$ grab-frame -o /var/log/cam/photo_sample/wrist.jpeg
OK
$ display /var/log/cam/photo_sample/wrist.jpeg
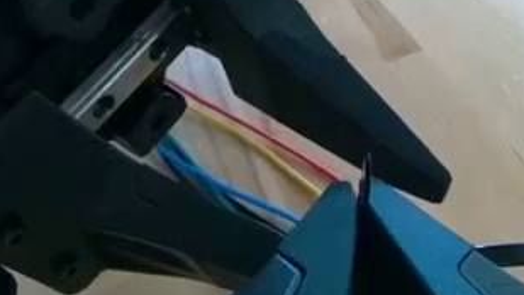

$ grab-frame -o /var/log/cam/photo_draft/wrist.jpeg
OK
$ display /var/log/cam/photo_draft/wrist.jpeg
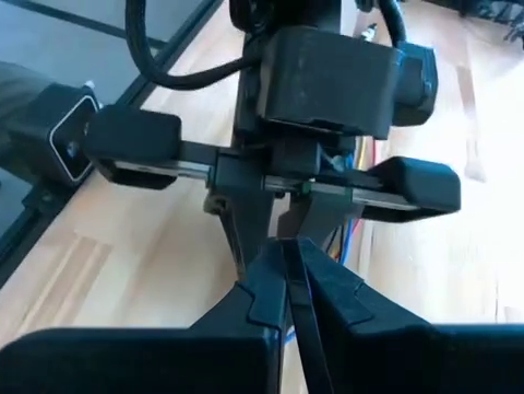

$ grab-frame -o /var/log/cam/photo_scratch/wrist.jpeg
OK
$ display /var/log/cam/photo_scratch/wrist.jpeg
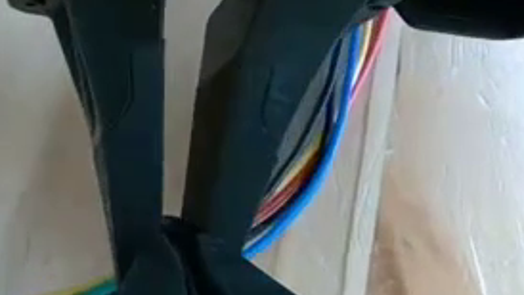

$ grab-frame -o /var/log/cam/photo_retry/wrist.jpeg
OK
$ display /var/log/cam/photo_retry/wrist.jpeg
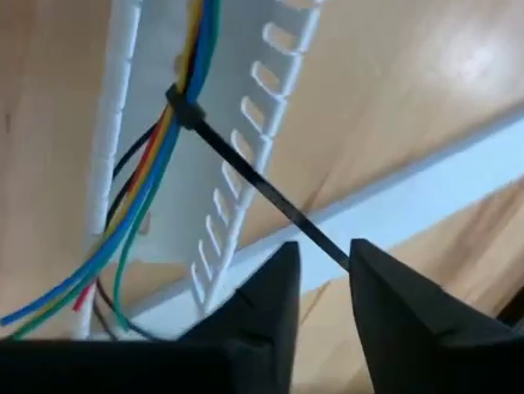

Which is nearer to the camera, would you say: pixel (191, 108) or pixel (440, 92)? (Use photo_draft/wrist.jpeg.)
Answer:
pixel (191, 108)
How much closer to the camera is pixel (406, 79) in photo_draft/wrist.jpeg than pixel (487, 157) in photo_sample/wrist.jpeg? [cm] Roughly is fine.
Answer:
5 centimeters
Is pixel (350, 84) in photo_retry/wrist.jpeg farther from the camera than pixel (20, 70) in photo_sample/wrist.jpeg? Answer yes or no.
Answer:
yes
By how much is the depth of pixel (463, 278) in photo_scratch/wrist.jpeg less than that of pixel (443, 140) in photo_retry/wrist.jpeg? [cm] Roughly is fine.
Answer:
4 centimeters
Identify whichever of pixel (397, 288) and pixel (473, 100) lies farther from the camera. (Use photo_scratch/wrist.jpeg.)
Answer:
pixel (473, 100)
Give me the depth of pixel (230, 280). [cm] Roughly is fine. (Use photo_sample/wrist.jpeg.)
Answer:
approximately 12 centimeters
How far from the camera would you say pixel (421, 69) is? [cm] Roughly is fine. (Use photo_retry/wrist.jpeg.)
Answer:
approximately 18 centimeters
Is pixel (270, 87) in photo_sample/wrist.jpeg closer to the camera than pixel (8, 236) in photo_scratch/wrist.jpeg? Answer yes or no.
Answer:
yes
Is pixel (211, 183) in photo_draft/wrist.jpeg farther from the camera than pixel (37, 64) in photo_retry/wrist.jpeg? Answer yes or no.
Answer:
yes
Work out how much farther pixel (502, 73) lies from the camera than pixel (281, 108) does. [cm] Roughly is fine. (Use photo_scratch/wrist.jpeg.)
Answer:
approximately 9 centimeters
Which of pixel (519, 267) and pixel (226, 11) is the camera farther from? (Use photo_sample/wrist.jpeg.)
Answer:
pixel (519, 267)
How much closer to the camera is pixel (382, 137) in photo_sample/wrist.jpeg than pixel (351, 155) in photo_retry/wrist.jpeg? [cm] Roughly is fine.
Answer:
8 centimeters
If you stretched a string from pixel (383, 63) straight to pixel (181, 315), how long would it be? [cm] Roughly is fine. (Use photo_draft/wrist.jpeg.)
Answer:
approximately 16 centimeters
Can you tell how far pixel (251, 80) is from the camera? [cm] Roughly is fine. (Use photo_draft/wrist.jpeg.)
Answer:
approximately 16 centimeters
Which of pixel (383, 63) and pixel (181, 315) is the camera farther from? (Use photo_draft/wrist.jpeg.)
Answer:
pixel (181, 315)
